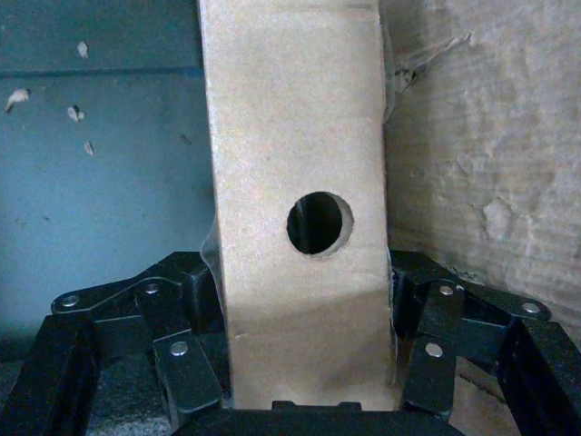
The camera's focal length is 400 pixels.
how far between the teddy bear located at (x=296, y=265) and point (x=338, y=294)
I can't spot any teddy bear.
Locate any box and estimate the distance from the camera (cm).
(x=300, y=137), 11.4 cm
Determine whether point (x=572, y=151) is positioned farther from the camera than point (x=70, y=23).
No.
